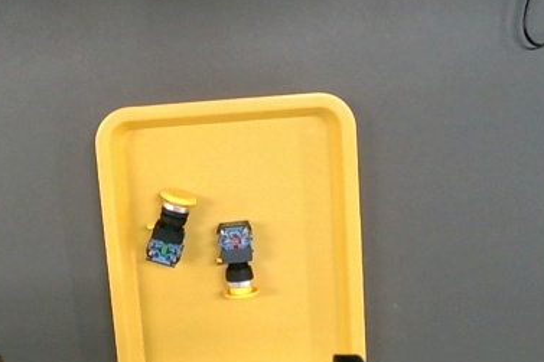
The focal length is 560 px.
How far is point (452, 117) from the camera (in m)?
0.580
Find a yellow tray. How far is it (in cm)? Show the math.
Pixel: (269, 162)
Edges: (106, 260), (360, 247)
Size in the image = sqrt((360 - 106)**2 + (260 - 247)**2) = 254 px
True size ~ 26.4 cm
Depth = focal length * true size / size in the image = 560 * 26.4 / 254 = 58.2 cm
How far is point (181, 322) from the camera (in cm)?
62.4
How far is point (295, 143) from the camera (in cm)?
59.2
